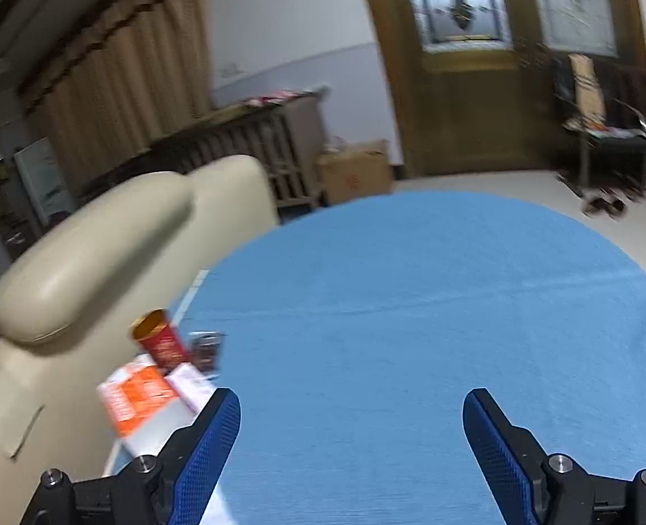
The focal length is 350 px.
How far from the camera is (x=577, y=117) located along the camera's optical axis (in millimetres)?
1740

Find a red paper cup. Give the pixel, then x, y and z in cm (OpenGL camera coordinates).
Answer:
(159, 338), at (-23.2, -10.1, -44.5)

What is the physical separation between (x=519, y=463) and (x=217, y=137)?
237.3cm

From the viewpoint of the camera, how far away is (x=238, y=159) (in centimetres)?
101.5

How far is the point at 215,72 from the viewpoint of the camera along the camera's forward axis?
253.3 cm

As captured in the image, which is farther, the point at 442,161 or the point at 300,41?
the point at 442,161

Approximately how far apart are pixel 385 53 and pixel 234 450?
2609 mm

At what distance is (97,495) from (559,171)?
291.5 centimetres

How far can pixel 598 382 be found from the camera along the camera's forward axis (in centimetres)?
27.0

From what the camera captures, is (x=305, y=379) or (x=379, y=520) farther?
(x=305, y=379)

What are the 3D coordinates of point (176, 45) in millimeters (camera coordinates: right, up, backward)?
(-1272, 1887, -2371)

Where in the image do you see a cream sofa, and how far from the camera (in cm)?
(83, 275), 46.0 cm

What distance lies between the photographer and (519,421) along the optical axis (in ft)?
0.894

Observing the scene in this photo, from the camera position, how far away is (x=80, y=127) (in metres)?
2.921

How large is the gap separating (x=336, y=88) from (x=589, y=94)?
6.217 ft

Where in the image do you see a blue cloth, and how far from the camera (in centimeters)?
[406,343], 41.1 centimeters

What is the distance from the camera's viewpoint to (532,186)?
83.96 inches

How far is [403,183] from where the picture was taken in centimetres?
263.6

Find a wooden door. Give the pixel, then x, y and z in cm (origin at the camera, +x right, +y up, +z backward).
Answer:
(492, 43), at (118.2, 165.6, -196.6)

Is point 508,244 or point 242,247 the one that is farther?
point 242,247

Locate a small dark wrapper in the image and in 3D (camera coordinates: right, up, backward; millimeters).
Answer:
(206, 349), at (-176, -126, -491)

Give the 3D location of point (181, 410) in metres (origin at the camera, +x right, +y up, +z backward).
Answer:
(-0.159, -0.158, -0.338)
